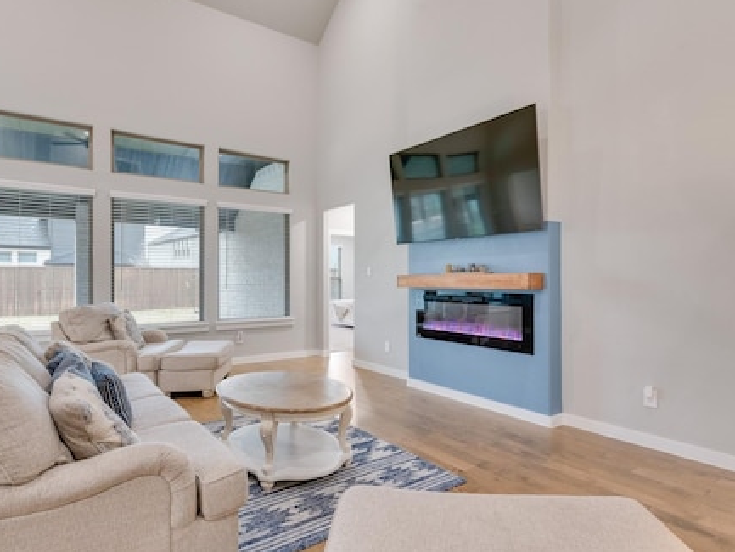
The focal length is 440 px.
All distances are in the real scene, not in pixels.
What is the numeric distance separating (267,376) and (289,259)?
11.8ft

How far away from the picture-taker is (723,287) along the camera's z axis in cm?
283

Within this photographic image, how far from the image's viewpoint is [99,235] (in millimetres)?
5048

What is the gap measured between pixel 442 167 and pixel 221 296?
344cm

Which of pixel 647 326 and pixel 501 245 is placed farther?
pixel 501 245

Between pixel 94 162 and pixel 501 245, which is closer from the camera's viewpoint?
pixel 501 245

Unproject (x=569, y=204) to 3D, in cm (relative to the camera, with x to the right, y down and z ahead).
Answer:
(164, -58, 363)

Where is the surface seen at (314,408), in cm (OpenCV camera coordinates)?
(-30, 73, 245)

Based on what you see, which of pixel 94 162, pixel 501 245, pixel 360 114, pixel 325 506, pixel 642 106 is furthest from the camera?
pixel 360 114

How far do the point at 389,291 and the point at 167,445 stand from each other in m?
3.96

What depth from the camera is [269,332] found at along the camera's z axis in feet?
20.8

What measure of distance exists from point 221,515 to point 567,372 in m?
2.95

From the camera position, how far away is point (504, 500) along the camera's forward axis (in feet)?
4.65

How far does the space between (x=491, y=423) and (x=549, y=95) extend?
8.92 ft

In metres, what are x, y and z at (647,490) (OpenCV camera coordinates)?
(1.58, 1.21, 2.54)

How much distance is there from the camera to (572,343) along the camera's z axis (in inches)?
143

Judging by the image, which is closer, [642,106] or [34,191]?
[642,106]

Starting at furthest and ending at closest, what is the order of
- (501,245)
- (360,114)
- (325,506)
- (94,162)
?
(360,114) → (94,162) → (501,245) → (325,506)

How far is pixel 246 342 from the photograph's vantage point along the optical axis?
6.12m

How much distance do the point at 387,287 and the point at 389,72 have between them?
269cm

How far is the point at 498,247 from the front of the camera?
404cm

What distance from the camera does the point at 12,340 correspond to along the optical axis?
2.12m

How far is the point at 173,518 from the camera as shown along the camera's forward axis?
160 centimetres
